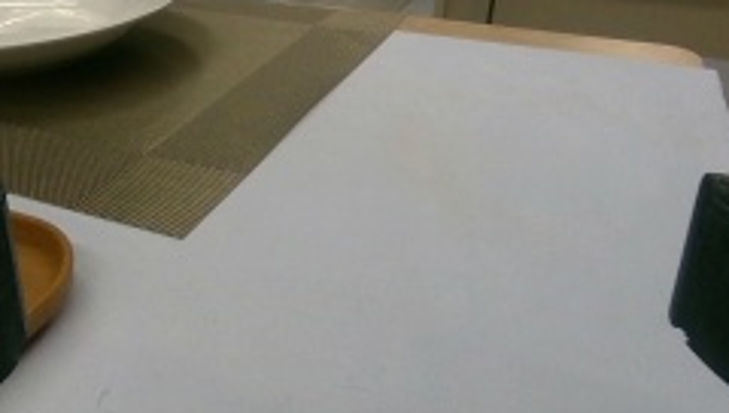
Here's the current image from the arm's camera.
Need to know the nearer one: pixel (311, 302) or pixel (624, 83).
Pixel (311, 302)
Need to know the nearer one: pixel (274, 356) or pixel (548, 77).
Pixel (274, 356)
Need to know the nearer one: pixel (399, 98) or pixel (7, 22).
Pixel (399, 98)
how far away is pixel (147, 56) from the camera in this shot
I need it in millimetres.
Roughly 398mm
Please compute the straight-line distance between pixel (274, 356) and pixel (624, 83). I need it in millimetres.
Roughly 275mm
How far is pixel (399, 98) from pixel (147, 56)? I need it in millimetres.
Roughly 163mm
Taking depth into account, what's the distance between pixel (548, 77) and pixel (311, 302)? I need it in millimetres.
Roughly 233mm
